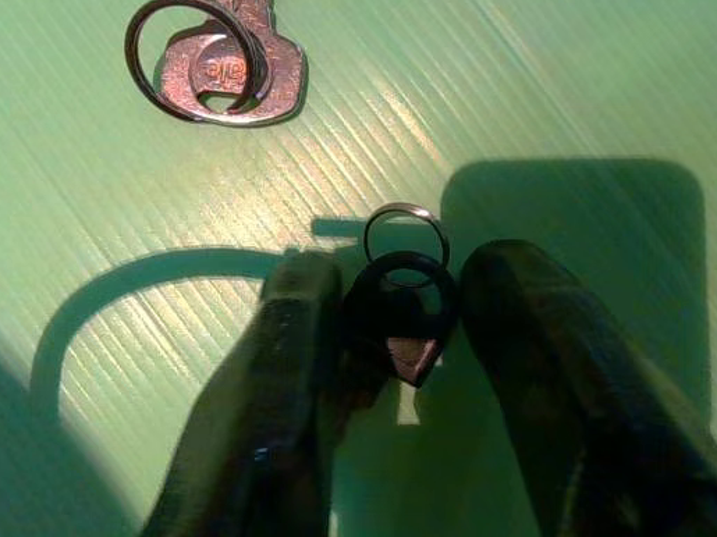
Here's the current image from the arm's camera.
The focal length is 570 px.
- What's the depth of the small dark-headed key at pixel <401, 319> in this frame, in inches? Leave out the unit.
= 4.3
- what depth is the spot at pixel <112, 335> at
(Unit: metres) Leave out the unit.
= 0.114
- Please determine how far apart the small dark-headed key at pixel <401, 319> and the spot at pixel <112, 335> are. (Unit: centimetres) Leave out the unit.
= 5.8
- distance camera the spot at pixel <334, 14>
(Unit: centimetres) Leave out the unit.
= 11.1
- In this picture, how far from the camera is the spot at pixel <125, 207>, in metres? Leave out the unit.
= 0.113
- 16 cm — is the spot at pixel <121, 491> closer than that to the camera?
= yes
